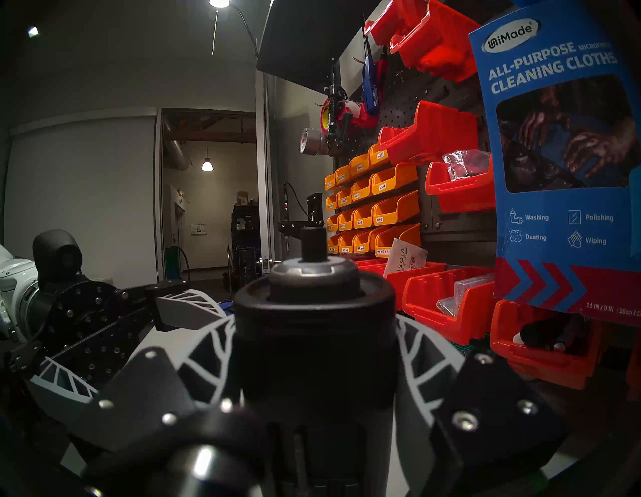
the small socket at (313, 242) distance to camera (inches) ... 3.6
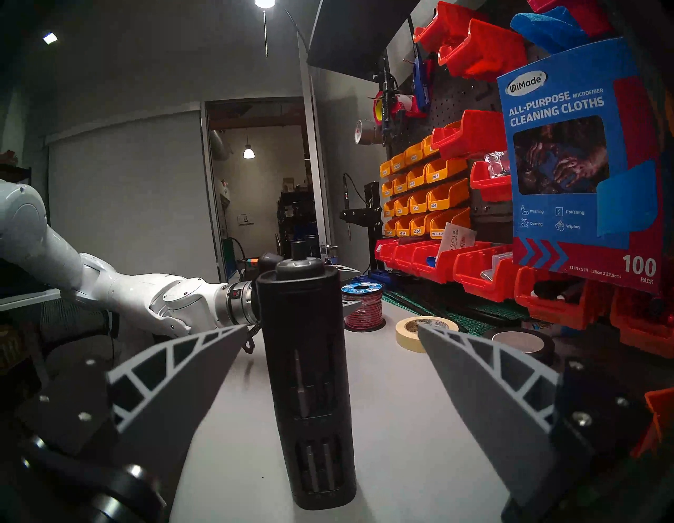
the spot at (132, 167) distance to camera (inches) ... 83.3
